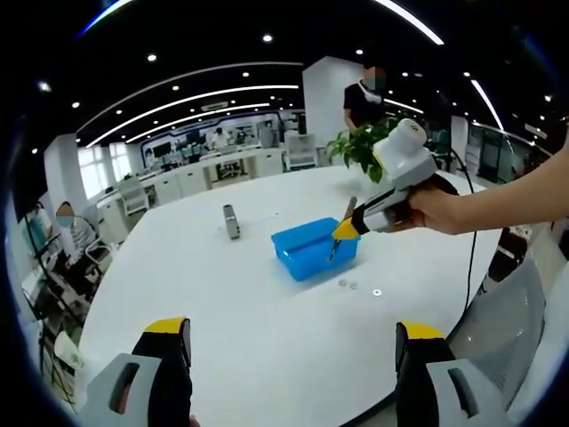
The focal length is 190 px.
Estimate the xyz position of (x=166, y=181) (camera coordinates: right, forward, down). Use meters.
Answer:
(-1.782, 2.103, -0.707)

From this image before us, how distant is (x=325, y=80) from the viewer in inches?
97.02

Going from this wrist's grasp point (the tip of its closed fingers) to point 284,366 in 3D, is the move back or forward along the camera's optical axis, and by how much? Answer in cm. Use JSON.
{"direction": "forward", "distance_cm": 9.8}

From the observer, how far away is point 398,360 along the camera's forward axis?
68mm

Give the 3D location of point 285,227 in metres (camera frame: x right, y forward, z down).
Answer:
(-0.027, 0.555, -0.013)

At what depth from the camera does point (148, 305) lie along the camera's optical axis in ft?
0.990

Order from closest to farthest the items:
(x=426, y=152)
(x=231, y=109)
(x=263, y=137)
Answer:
(x=426, y=152)
(x=263, y=137)
(x=231, y=109)

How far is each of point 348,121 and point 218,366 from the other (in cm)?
178.5

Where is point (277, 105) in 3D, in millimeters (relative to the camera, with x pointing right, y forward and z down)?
(-510, 4659, -3755)

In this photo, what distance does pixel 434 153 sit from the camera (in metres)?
1.291

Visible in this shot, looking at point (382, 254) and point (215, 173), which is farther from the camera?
point (215, 173)

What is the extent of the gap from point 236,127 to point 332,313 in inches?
221.80

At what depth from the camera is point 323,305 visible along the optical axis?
30.7 centimetres

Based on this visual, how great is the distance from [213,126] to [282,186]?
507.6 cm

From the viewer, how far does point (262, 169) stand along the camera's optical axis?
268.6 cm

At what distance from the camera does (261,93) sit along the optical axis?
4.333m

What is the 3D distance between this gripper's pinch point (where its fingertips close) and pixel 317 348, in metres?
0.168

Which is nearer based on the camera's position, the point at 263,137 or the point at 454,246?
the point at 454,246

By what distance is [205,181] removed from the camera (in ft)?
7.991

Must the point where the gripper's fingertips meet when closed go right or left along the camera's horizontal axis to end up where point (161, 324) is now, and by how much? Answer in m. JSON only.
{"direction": "left", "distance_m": 0.079}

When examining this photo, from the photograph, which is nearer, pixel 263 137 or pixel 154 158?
pixel 263 137

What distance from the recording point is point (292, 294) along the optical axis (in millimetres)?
334

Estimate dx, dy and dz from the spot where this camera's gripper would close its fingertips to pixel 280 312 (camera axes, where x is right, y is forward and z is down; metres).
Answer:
(-0.028, 0.185, 0.080)

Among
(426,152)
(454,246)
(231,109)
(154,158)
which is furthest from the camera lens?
(231,109)

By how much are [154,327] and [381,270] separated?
392 millimetres

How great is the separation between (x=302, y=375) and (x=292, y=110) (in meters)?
5.913

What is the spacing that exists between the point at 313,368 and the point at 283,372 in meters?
0.042
